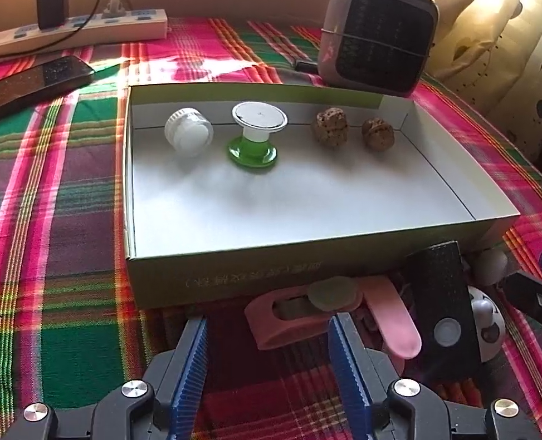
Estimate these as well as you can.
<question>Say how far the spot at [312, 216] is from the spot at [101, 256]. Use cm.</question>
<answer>11.7 cm</answer>
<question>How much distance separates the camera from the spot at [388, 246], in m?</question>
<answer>0.157 m</answer>
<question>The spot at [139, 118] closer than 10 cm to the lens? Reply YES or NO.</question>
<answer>NO</answer>
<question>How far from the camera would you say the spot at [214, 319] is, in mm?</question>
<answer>143 mm</answer>
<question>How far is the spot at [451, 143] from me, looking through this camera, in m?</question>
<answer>0.246 m</answer>
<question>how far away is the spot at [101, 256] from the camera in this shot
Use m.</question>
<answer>0.152 m</answer>
